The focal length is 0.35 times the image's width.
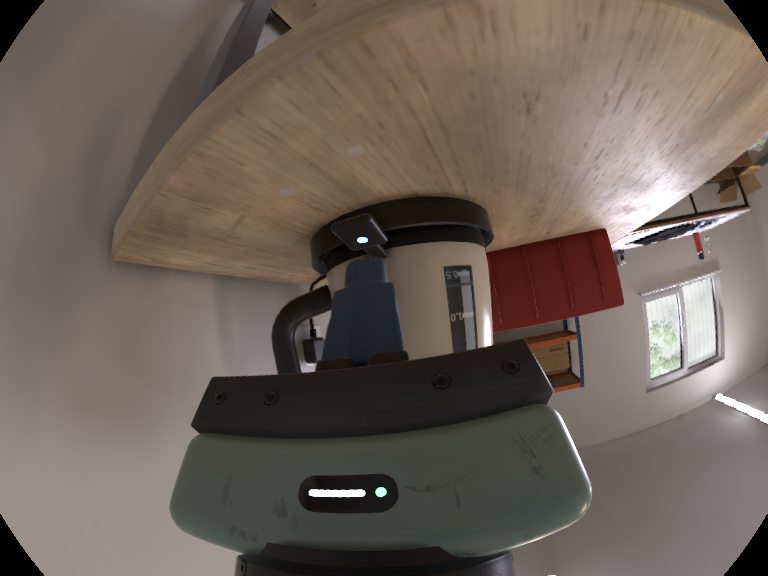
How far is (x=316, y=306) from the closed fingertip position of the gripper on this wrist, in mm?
96

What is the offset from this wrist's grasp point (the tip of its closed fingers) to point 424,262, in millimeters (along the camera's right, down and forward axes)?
(37, -13, 32)

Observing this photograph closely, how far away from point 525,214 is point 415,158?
166mm

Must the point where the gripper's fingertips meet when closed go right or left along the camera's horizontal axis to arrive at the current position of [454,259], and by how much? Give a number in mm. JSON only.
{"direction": "right", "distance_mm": 60}

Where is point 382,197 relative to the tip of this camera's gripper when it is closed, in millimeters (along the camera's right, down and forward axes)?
(7, -57, 24)

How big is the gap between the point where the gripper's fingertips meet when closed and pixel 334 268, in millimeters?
74

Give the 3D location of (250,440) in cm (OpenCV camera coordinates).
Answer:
(-3.2, 3.6, 5.1)

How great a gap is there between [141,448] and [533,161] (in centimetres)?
40.5

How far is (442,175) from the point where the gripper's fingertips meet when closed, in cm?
8.0

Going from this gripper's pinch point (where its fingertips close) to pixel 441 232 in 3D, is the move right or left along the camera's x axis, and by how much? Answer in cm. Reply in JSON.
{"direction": "right", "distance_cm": 5.0}

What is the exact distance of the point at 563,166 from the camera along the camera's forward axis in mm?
146

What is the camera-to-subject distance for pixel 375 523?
3.3cm

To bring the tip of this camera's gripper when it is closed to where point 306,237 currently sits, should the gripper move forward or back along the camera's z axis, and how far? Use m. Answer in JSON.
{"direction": "forward", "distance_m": 0.075}

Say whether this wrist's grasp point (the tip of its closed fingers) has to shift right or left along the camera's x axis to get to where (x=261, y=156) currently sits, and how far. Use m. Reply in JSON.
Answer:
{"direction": "left", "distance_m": 0.050}

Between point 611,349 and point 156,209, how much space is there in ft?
10.303

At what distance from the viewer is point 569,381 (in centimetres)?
194.0

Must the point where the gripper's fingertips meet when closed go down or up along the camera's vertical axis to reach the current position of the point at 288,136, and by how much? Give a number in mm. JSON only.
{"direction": "up", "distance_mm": 62}

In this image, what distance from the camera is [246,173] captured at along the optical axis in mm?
118

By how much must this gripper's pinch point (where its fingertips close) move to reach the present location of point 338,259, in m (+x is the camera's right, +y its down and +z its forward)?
(-0.028, -0.018, 0.058)

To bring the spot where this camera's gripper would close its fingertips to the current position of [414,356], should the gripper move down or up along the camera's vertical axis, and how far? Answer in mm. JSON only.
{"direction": "down", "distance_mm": 53}
